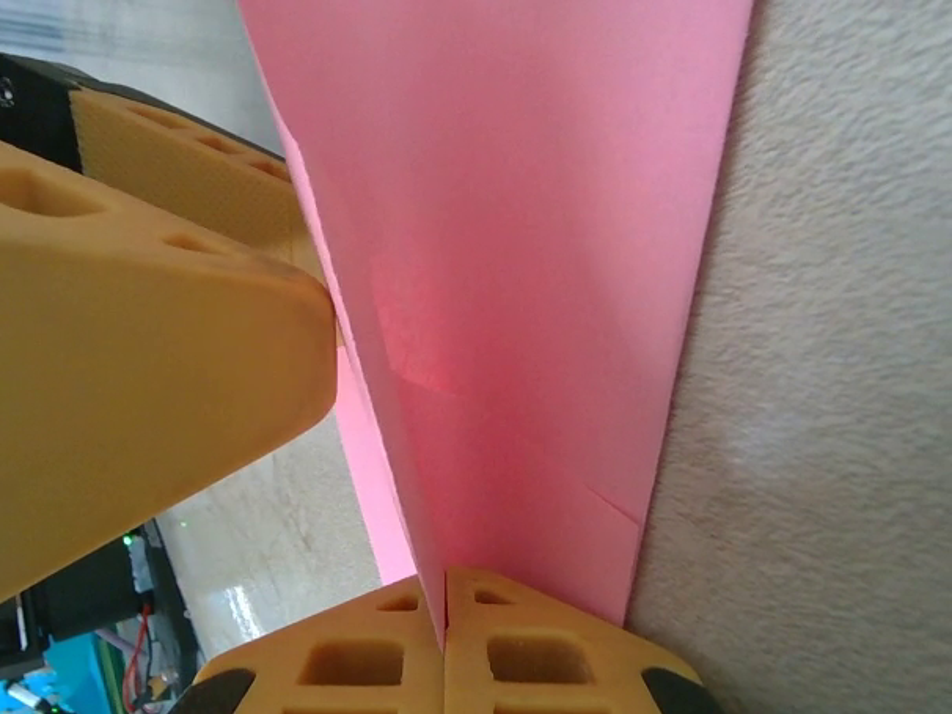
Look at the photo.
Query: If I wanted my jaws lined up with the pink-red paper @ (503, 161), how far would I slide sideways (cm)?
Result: right: 0.7 cm
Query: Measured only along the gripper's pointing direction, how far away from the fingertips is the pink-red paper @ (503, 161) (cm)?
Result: 1.7 cm
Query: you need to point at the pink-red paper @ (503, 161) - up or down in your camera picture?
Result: up
